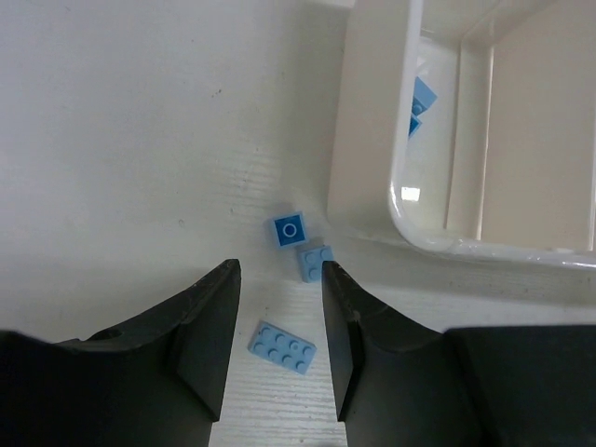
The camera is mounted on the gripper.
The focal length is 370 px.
[request] 1.1 inches: is the light blue flat lego wider than that?
a) No
b) Yes
[reply] a)
[request] What distance separates the light blue flat lego from the camera?
a) 7.3 inches
b) 4.0 inches
[reply] a)
[request] Next: overall length of the light blue flat lego.
a) 0.2 inches
b) 1.3 inches
c) 0.3 inches
d) 0.6 inches
[reply] b)
